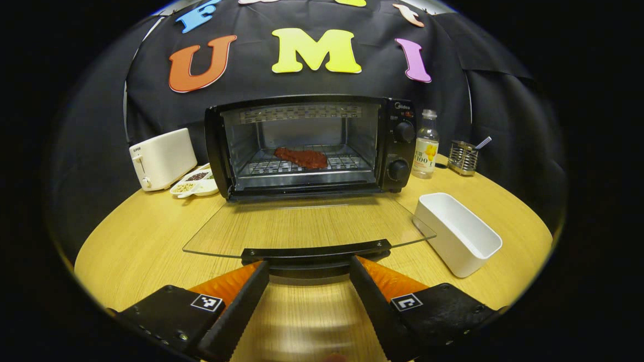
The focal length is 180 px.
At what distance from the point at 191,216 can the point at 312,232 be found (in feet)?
0.723

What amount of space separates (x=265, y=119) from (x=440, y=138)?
77.5cm

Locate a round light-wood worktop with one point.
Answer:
(143, 243)

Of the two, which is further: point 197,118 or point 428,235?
point 197,118

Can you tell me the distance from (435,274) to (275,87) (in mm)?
646

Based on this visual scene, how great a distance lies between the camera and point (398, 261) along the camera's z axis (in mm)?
175

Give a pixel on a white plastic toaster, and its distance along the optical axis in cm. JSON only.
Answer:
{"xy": [163, 158], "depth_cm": 30.3}

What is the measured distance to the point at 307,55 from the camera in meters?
0.460

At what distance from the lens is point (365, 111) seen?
0.840 ft

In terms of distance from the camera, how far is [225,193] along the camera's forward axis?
26.1cm

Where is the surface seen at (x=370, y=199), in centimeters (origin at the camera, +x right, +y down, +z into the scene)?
(8.8, 3.7, 30.5)

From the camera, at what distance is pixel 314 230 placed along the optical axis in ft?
0.756

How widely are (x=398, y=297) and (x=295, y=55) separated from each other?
2.278 feet

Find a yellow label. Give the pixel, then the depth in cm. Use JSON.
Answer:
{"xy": [426, 144], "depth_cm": 33.3}

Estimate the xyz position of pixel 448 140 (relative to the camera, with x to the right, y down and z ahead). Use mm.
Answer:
(621, -228, 675)

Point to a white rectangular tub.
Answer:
(457, 232)

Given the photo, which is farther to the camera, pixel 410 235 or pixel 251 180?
pixel 251 180

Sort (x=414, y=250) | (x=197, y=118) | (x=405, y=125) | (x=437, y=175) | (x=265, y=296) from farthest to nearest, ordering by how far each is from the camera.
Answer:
1. (x=197, y=118)
2. (x=437, y=175)
3. (x=405, y=125)
4. (x=414, y=250)
5. (x=265, y=296)

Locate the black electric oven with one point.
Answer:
(314, 144)

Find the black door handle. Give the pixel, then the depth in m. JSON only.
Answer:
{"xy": [316, 253], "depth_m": 0.141}

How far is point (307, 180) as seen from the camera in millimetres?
294

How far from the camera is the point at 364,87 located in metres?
0.535

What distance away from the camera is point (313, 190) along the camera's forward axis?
11.30 inches
